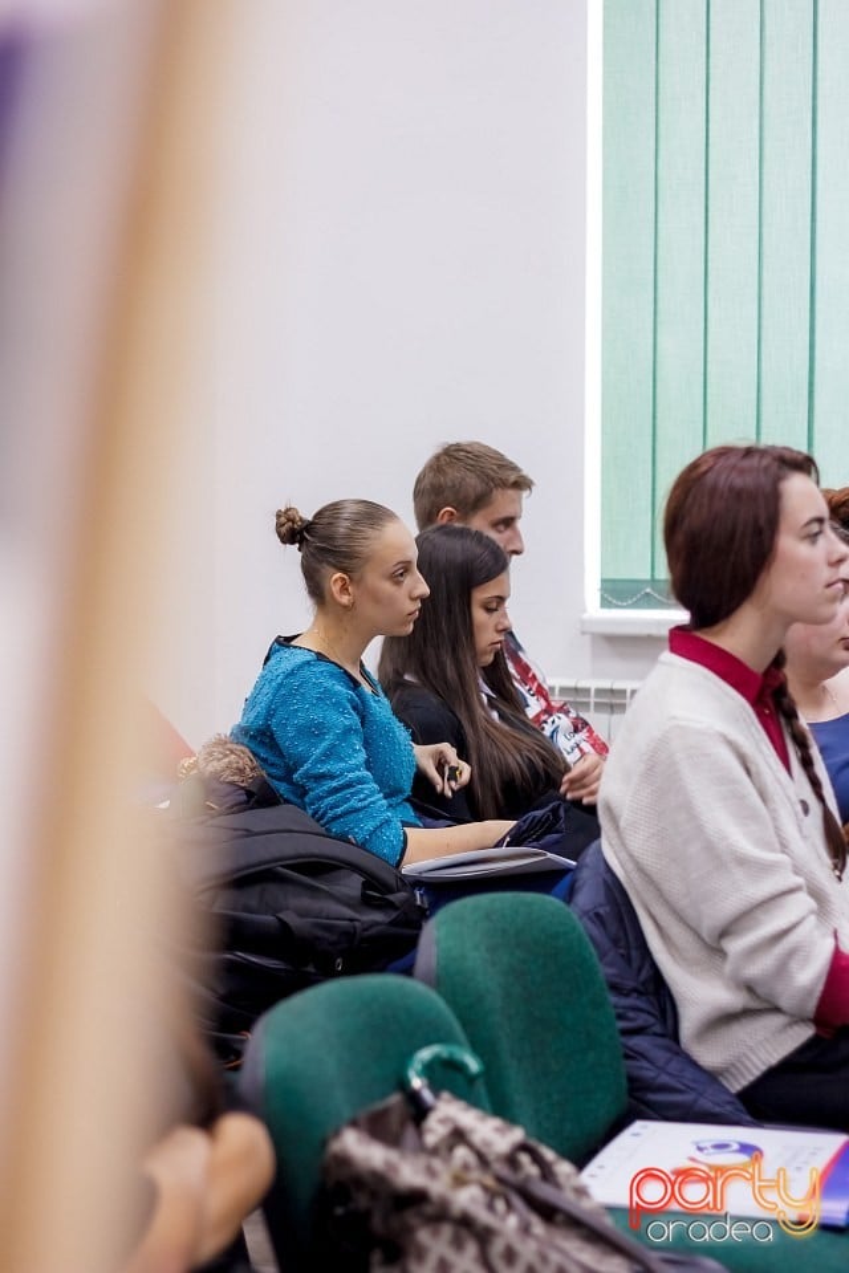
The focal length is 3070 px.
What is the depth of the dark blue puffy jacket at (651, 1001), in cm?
414.0
